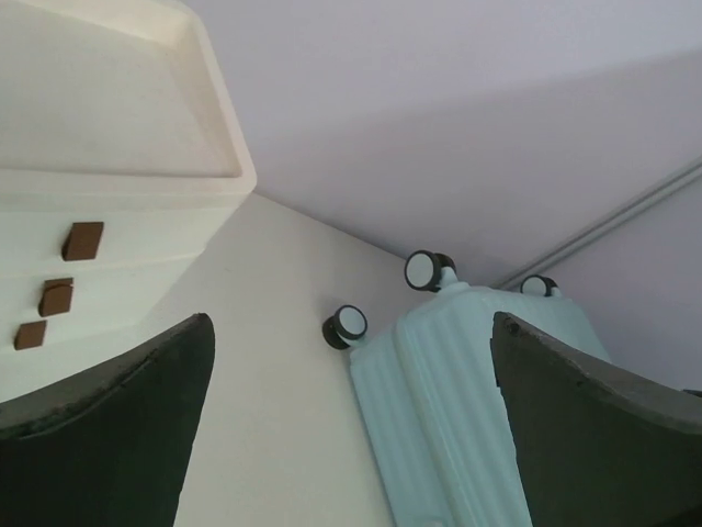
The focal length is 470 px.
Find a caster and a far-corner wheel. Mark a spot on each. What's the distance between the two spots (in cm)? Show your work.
Caster: at (346, 324), depth ~ 70.9 cm
Far-corner wheel: at (540, 280), depth ~ 85.7 cm
Offset in the image plane ~ 35.6 cm
Depth offset = 85.7 - 70.9 = 14.8 cm
Total distance = sqrt(offset in the image plane**2 + depth offset**2) = sqrt(35.6**2 + 14.8**2) = 38.6 cm
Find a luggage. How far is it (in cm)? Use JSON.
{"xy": [433, 411], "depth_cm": 58.1}
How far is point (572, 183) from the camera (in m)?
0.874
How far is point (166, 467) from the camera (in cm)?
11.0
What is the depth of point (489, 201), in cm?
88.8
